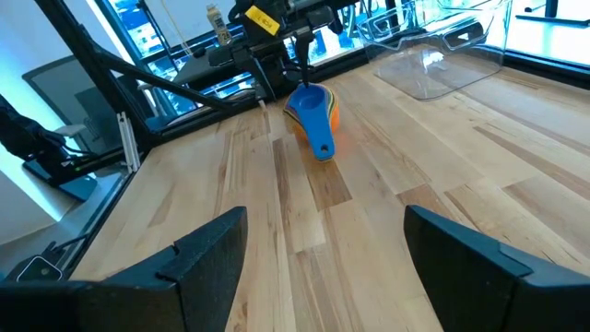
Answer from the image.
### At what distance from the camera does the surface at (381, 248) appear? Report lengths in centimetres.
28.3 cm.

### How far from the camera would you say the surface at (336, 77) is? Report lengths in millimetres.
Approximately 728 mm.

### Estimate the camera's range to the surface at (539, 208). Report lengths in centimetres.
25.9 cm or so.

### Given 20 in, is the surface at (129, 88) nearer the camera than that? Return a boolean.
false

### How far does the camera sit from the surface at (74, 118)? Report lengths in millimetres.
Roughly 1931 mm from the viewpoint.

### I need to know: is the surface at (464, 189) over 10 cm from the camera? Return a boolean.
true

